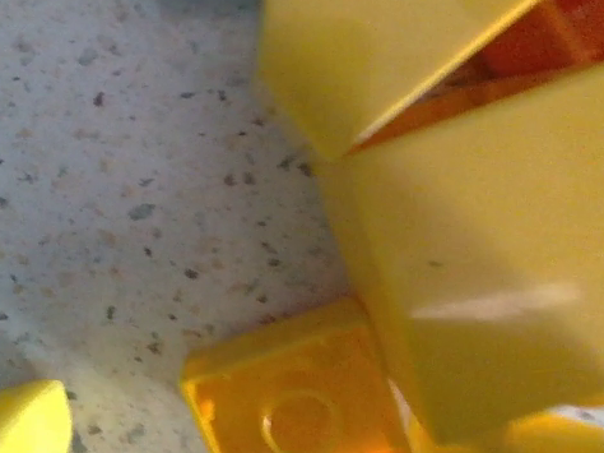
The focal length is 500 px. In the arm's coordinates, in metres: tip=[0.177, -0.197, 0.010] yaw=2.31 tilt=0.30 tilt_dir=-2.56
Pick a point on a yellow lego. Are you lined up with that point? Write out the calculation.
Yellow lego: at (291, 401)
Spot straight below the gripper: (237, 407)
Gap right in the image ≈ 0.009 m
Gap up in the image ≈ 0.008 m
Image right, in the arm's axes = (cos(yaw), sin(yaw)) = (cos(2.31), sin(2.31)) = (-0.674, 0.739)
Image up, in the arm's axes = (-sin(yaw), cos(yaw)) = (-0.739, -0.674)
Move = gap right × image right + gap up × image up = 0.009 × (-0.674, 0.739) + 0.008 × (-0.739, -0.674) = (-0.012, 0.001) m
Goal = tip + move = (0.177, -0.197) + (-0.012, 0.001) = (0.165, -0.196) m
Distance to move = √((-0.012)² + 0.001²) = 0.012 m
Lined up (within 0.02 m)? 0.012 < 0.02, so yes
